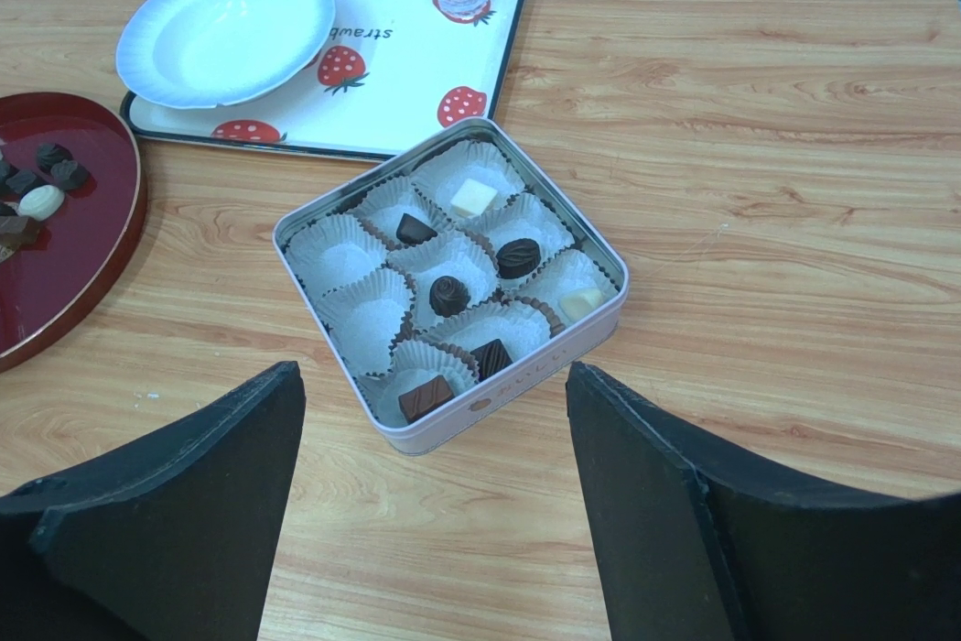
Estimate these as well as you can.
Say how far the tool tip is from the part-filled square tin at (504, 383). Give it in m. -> That's about 0.212 metres.
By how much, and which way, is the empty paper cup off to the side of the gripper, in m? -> Should be 0.077 metres to the left.
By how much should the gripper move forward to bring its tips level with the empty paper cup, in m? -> It's 0.234 metres.
